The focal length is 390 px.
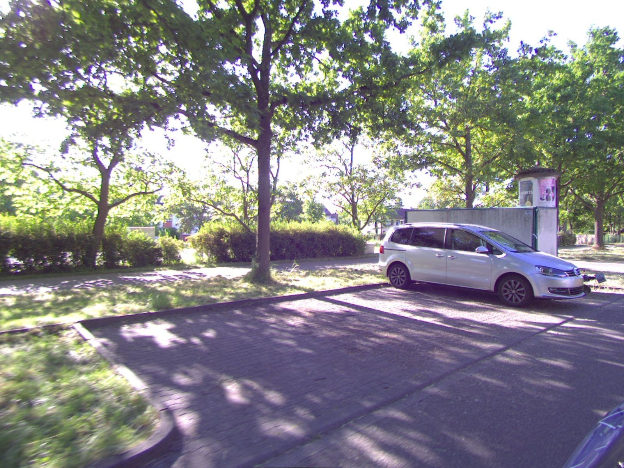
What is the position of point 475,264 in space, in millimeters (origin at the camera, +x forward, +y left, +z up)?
(8869, -3698, -652)

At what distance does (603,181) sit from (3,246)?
119ft

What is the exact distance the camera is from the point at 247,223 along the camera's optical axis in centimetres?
6198

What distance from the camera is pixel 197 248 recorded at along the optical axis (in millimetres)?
18889

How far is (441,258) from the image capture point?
9468mm

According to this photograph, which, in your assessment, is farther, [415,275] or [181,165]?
[181,165]

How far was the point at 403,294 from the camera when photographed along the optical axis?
927 cm

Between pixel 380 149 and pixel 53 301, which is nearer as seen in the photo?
pixel 53 301

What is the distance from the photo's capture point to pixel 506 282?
27.6ft

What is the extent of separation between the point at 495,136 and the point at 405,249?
14.4m

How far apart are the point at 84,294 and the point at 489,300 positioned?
29.8ft

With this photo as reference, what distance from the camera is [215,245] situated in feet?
59.7

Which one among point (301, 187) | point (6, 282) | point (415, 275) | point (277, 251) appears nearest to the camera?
point (415, 275)

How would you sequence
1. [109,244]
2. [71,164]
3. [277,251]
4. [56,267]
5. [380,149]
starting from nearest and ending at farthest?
[56,267], [71,164], [109,244], [380,149], [277,251]

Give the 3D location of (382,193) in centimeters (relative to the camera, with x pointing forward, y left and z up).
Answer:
(2169, -390, 217)

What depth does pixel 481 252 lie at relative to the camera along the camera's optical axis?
878 centimetres

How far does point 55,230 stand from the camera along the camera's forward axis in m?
14.2

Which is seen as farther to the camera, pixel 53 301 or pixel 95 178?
pixel 95 178

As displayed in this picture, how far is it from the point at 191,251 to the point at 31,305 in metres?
11.5

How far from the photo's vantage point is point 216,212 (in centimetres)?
1935

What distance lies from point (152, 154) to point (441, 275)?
1223 cm

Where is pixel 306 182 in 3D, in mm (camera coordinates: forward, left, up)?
(23604, 353, 3009)

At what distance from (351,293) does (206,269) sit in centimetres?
794
